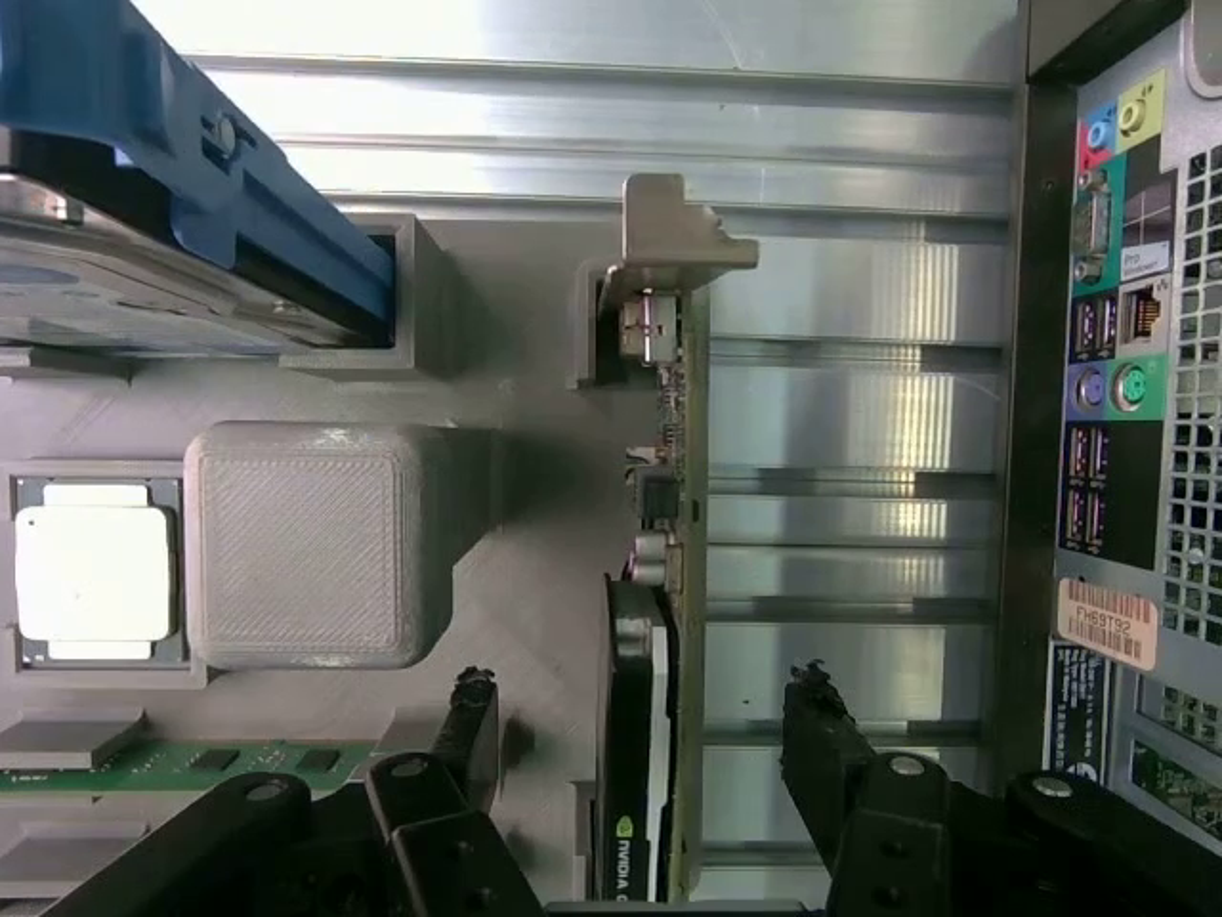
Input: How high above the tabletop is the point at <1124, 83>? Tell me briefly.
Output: Its height is 37 millimetres.
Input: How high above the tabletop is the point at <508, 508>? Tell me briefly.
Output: Its height is 0 millimetres.
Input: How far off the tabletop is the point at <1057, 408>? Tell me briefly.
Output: It's 18 millimetres up.
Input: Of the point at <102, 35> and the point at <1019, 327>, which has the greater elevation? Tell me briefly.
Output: The point at <102, 35> is higher.
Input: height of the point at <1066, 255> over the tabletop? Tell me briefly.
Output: It's 20 millimetres up.
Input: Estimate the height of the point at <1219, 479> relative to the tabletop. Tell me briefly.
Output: It's 71 millimetres up.
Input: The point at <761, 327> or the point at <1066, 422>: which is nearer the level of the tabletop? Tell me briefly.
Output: The point at <761, 327> is lower.
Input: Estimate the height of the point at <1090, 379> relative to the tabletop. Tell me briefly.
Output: Its height is 29 millimetres.
